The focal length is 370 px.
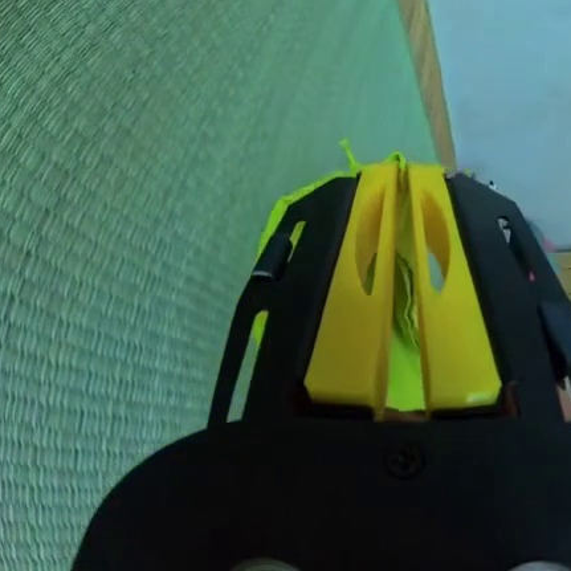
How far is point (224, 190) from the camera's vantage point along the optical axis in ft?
0.74

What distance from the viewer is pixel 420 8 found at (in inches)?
27.69

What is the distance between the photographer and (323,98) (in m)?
0.33

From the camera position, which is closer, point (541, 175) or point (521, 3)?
point (521, 3)

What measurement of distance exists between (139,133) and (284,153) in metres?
0.14

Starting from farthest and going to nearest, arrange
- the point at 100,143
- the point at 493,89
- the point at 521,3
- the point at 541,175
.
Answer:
the point at 541,175 → the point at 493,89 → the point at 521,3 → the point at 100,143

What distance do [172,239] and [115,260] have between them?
0.120 ft

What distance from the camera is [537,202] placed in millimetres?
1418

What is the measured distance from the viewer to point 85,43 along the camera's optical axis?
0.13m

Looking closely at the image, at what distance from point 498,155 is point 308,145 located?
127.7 centimetres

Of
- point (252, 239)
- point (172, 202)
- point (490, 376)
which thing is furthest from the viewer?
point (252, 239)

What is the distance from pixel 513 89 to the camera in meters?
0.92

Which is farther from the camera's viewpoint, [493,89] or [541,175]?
[541,175]

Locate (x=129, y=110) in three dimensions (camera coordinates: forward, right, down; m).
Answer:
(0.160, -0.078, -0.075)

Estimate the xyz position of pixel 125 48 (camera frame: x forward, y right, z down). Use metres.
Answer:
(0.149, -0.084, -0.102)

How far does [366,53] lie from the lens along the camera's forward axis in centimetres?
42.4

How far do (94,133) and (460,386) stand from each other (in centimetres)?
16.3

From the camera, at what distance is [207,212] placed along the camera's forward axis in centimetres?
21.5

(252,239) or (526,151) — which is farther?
(526,151)

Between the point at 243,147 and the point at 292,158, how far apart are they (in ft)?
0.21

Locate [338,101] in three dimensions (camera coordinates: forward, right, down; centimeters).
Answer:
(35.8, 4.9, -19.3)

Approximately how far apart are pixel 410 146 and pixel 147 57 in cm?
56.7

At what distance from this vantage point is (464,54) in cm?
87.4
